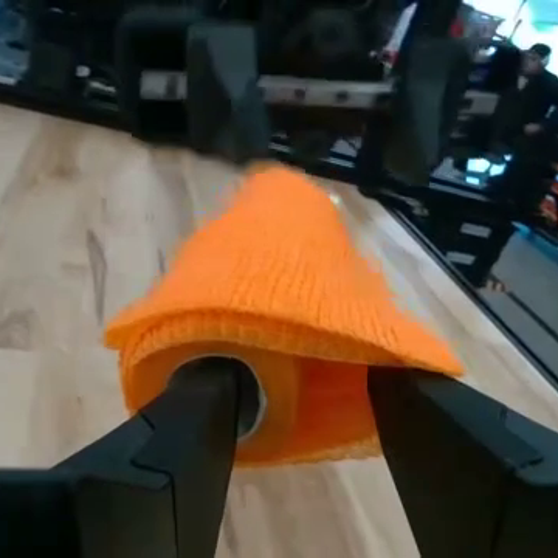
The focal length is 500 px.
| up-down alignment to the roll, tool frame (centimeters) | up 2 |
